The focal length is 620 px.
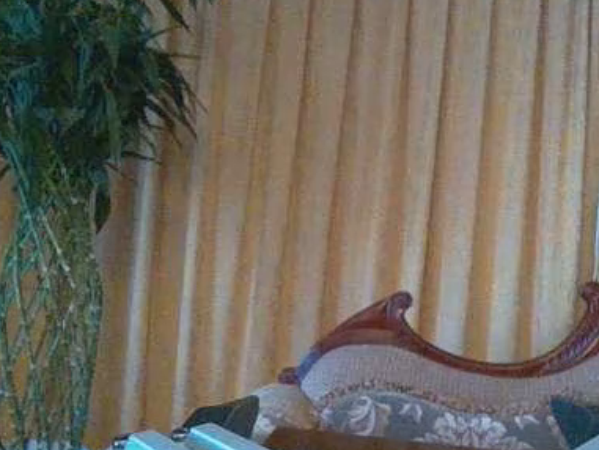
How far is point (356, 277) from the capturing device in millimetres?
2346

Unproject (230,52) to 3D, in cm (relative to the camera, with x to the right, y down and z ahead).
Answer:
(-25.9, -66.1, 248.2)

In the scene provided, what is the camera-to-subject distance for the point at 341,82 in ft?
7.888

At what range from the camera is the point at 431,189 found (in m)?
2.311

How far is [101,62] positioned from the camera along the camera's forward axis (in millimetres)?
1799

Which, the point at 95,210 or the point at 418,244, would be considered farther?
the point at 418,244

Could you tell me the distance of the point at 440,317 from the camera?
228.6 centimetres

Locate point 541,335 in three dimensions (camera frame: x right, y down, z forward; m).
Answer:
(0.900, 0.411, 2.196)

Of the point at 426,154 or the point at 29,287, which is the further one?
the point at 426,154

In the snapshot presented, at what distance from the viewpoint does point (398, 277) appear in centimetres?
231.5

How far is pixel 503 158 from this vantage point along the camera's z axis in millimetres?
2273

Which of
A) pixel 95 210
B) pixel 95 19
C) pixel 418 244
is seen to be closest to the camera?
pixel 95 19

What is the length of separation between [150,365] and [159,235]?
20.06 inches

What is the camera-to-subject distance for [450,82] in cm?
232.3

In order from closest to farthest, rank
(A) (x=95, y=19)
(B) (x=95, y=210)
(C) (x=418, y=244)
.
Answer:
(A) (x=95, y=19), (B) (x=95, y=210), (C) (x=418, y=244)

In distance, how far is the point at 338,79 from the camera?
7.897 ft

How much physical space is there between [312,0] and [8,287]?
1485mm

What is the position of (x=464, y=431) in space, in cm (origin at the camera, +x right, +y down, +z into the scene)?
(41.3, 51.9, 148.8)

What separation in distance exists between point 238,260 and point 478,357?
998 mm

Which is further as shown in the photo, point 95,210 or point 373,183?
point 373,183

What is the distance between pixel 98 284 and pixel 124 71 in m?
0.624

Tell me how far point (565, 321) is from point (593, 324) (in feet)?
1.566

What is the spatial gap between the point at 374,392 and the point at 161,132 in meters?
1.435
